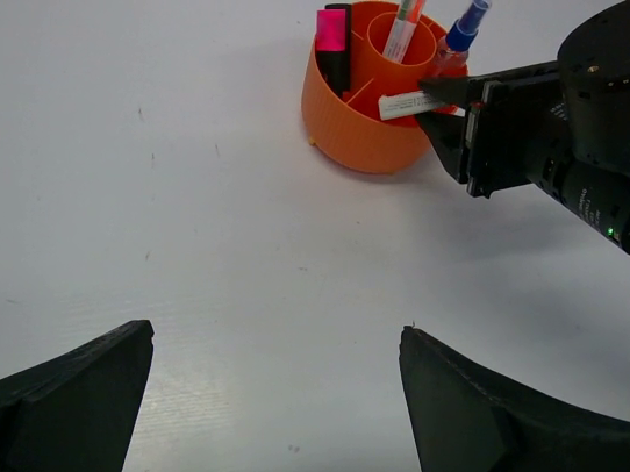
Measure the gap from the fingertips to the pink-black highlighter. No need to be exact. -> about 34 cm
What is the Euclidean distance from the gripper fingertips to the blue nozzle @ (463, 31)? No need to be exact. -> about 35 cm
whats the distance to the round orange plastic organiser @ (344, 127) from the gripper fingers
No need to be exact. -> about 30 cm
